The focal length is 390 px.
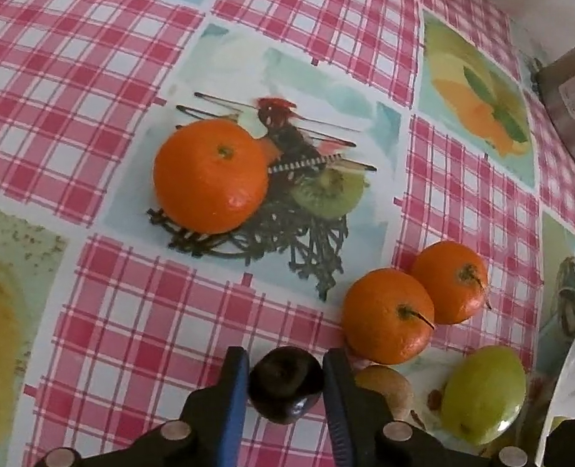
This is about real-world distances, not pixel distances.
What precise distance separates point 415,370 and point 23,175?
18.5 cm

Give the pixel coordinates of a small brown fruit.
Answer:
(383,383)

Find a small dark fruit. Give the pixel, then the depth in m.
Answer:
[287, 389], 0.115 m

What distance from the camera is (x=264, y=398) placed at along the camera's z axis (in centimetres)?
11.5

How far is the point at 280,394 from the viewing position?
0.375 ft

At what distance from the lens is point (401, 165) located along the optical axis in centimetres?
18.9

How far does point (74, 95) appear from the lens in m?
0.14

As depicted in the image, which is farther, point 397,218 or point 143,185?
point 397,218

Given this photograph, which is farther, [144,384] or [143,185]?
[143,185]

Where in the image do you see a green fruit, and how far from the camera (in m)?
[483,396], 0.135 m

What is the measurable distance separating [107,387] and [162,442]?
0.198 ft

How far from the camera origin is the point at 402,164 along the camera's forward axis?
190 millimetres

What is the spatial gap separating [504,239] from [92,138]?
22.5 cm

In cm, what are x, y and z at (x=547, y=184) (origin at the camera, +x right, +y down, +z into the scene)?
(20.1, -4.1, 24.6)

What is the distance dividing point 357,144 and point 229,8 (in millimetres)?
101

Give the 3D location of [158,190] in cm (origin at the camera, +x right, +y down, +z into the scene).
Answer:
(-4.3, -1.5, 12.2)

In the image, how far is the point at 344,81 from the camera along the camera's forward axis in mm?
191

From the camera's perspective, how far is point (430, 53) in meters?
0.23

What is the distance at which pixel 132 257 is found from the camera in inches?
5.11

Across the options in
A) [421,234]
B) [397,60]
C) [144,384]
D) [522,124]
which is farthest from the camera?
[522,124]
